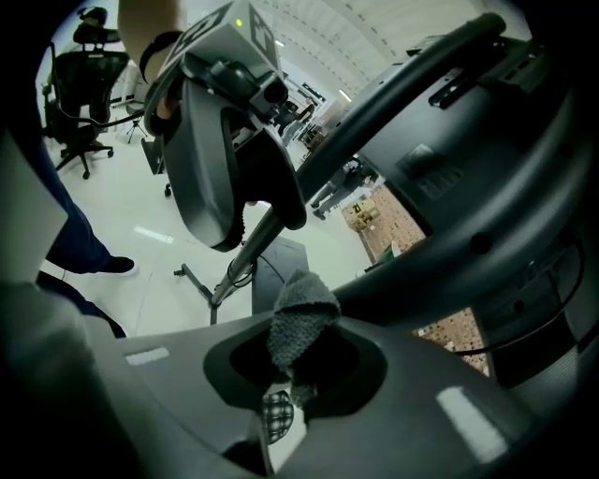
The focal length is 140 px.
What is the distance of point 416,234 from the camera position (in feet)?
7.872

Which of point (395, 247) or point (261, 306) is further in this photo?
point (395, 247)

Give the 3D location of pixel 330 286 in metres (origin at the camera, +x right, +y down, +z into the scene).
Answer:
(0.386, 0.600, 1.744)

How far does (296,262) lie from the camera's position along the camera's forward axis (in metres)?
0.529

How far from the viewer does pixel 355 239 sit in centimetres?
309.5

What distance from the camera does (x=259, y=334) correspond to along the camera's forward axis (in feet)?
0.216

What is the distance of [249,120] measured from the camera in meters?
0.092

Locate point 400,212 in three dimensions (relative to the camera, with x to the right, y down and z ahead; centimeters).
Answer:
(221.1, -60.8, 274.5)

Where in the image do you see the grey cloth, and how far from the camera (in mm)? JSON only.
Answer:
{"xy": [302, 314], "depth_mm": 74}

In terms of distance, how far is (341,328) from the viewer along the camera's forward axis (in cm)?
7.0

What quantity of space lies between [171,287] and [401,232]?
3550 millimetres

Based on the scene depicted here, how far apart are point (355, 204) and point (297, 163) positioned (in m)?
1.896

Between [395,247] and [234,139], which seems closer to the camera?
[234,139]

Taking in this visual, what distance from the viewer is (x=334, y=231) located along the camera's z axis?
8.808 feet

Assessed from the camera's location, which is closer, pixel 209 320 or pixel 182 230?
pixel 209 320

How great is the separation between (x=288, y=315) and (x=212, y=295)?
790mm

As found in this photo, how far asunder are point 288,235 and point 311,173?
1.618m

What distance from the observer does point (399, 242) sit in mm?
2630
